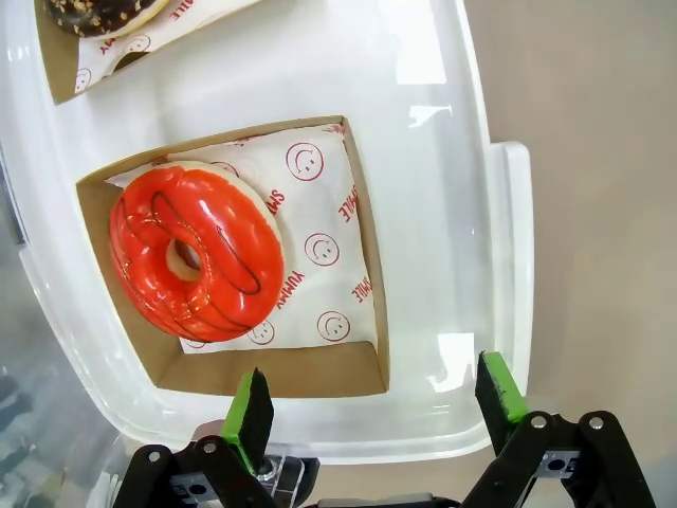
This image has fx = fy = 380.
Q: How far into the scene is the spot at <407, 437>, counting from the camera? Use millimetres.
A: Roughly 225 mm from the viewpoint.
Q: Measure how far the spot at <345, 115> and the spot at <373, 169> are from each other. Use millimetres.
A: Just about 28 mm.
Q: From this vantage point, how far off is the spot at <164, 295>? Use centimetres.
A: Around 17.5 cm.
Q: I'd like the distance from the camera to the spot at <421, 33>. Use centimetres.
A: Maybe 14.2 cm.
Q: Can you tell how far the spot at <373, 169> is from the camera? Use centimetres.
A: Approximately 17.0 cm.
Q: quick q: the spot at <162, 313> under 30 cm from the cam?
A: Yes
